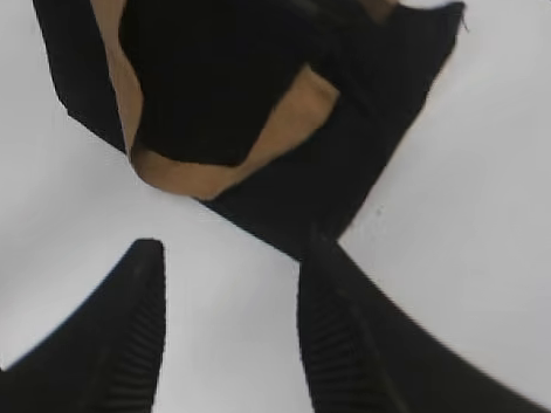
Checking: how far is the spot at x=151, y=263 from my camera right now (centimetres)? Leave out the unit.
10.3
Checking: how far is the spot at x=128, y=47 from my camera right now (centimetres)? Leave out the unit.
33.6
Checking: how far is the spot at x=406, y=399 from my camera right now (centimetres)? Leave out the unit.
6.9
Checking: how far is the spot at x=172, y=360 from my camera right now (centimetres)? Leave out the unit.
45.1
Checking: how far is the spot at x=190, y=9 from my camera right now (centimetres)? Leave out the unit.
31.0
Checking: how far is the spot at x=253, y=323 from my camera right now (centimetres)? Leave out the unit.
46.1
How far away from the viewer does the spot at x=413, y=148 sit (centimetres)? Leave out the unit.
49.9
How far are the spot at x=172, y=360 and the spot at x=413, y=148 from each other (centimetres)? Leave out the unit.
26.5
